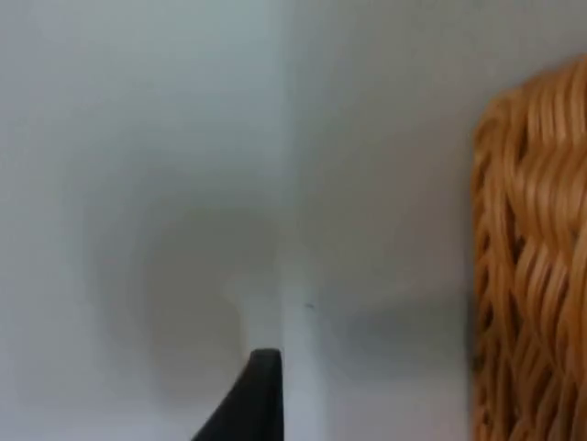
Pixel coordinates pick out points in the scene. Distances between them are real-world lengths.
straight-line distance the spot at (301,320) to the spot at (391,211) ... 1.4 inches
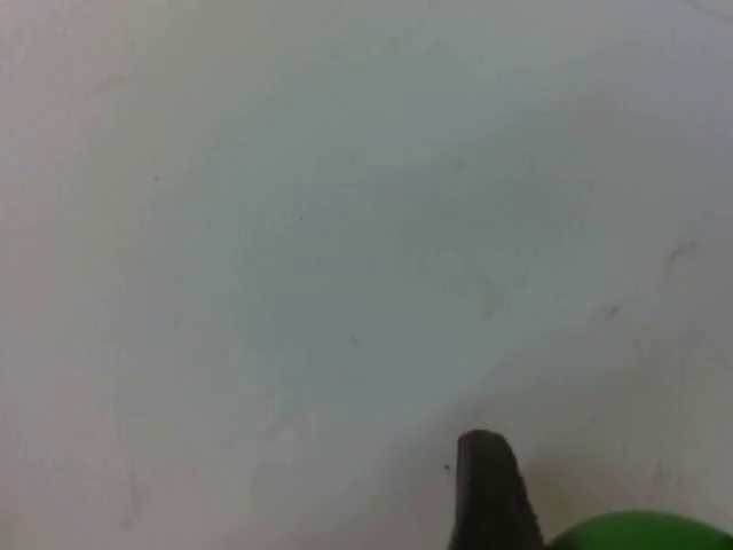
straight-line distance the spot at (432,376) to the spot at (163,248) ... 2.7 inches
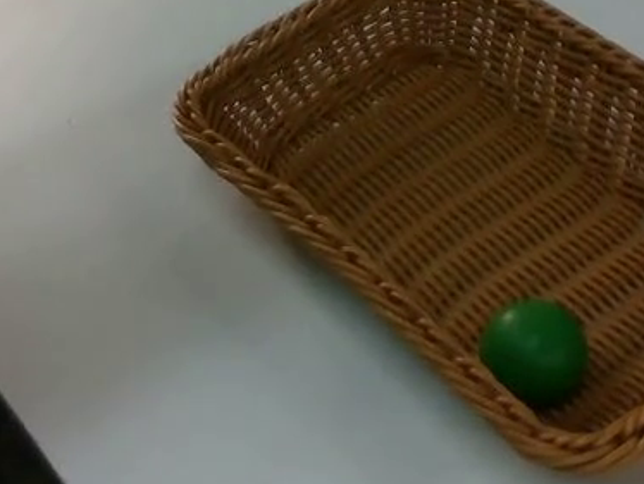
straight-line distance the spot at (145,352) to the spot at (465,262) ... 6.3 inches
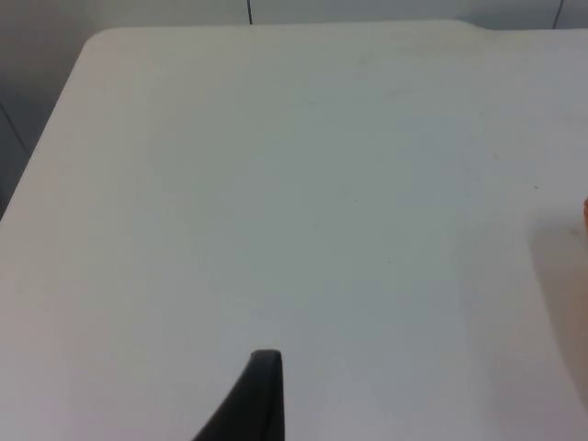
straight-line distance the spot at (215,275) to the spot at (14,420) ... 7.3 inches
